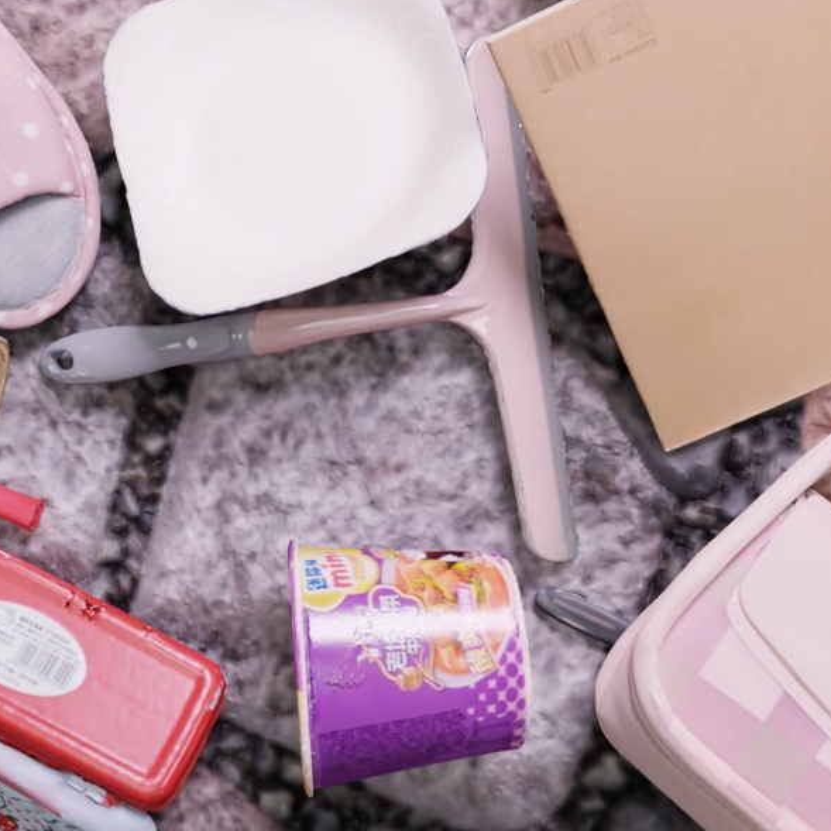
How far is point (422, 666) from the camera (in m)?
0.519
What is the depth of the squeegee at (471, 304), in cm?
60.7
